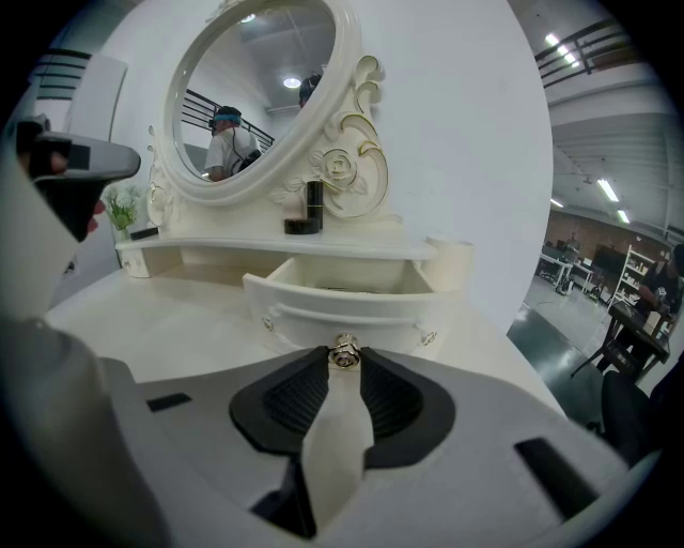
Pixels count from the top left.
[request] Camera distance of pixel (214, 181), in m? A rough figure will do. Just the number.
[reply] 0.28
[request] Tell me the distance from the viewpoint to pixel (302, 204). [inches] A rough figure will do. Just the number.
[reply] 10
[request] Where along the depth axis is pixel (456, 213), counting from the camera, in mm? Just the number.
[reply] 282
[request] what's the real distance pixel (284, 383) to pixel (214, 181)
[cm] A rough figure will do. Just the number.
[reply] 42
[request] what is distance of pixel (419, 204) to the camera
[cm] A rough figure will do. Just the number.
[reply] 28
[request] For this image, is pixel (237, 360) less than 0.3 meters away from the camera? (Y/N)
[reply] Y
